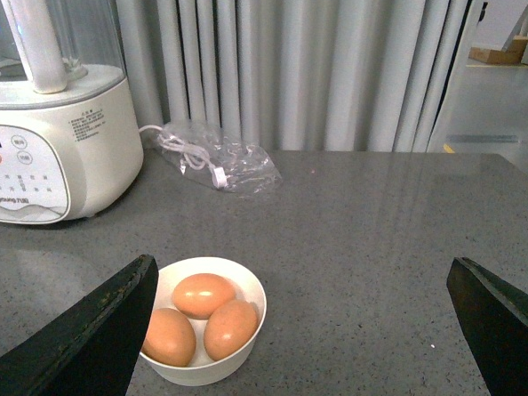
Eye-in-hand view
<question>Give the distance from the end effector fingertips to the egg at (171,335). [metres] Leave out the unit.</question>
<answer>0.228</answer>
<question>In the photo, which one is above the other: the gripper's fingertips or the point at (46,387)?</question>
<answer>The gripper's fingertips</answer>
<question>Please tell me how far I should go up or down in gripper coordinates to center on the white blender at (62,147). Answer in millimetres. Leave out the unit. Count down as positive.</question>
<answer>93</answer>
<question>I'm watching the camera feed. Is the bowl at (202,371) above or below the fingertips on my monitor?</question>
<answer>Below</answer>
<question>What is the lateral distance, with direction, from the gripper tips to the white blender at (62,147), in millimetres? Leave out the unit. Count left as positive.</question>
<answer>244</answer>
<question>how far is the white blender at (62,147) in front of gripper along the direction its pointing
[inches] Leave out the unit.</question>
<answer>11.6</answer>
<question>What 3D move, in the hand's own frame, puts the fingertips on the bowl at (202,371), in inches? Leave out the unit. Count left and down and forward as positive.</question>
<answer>[2.3, 7.3, 3.4]</answer>
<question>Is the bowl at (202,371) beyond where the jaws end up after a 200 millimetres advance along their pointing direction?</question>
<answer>No</answer>
